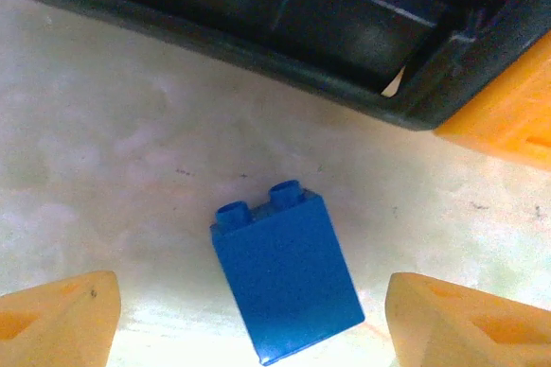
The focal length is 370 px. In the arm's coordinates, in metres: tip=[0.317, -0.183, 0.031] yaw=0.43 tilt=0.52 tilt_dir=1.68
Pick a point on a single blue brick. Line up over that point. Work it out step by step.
Single blue brick: pixel (286, 289)
Where the gripper would land: (250, 265)
Gap right in the image: about 0.010 m
Gap up in the image: about -0.007 m
Image right, in the arm's axes = (cos(yaw), sin(yaw)) = (cos(0.43), sin(0.43)) = (0.909, 0.417)
Image up, in the arm's axes = (-sin(yaw), cos(yaw)) = (-0.417, 0.909)
Move = gap right * image right + gap up * image up = 0.010 * (0.909, 0.417) + (-0.007) * (-0.417, 0.909) = (0.012, -0.002) m
Goal = tip + move = (0.317, -0.183) + (0.012, -0.002) = (0.329, -0.185) m
Length of the move = sqrt(0.012^2 + (-0.002)^2) = 0.012 m
Lined up before moving (within 0.02 m)? 0.012 < 0.02, so yes
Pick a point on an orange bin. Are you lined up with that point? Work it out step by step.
Orange bin: pixel (513, 114)
Where the gripper would land: (250, 265)
Gap right in the image: about 0.051 m
Gap up in the image: about 0.038 m
Image right, in the arm's axes = (cos(yaw), sin(yaw)) = (cos(0.43), sin(0.43)) = (0.909, 0.417)
Image up, in the arm's axes = (-sin(yaw), cos(yaw)) = (-0.417, 0.909)
Move = gap right * image right + gap up * image up = 0.051 * (0.909, 0.417) + 0.038 * (-0.417, 0.909) = (0.031, 0.056) m
Goal = tip + move = (0.317, -0.183) + (0.031, 0.056) = (0.348, -0.127) m
Length of the move = sqrt(0.031^2 + 0.056^2) = 0.064 m
Lined up (within 0.02 m)? 0.064 >= 0.02, so no
